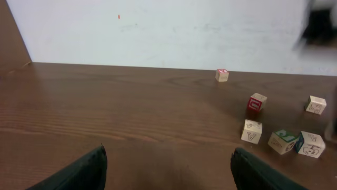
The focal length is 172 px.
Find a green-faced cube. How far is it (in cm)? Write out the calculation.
Position in the image: (282, 142)
Edges: (271, 135), (292, 148)
Size in the image = √((292 − 271)² + (148 − 135)²) = 25 px
Real size ≈ 4.3 cm
Distance from the camera = focal length × real size ÷ size in the image = 172 × 4.3 ÷ 25 = 29.6 cm
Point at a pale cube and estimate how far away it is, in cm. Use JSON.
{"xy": [252, 131], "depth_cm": 30.8}
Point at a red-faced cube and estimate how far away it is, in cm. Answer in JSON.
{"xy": [257, 101], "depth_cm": 39.3}
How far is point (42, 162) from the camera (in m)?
0.277
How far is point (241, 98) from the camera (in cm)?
45.0
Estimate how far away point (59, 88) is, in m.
0.480
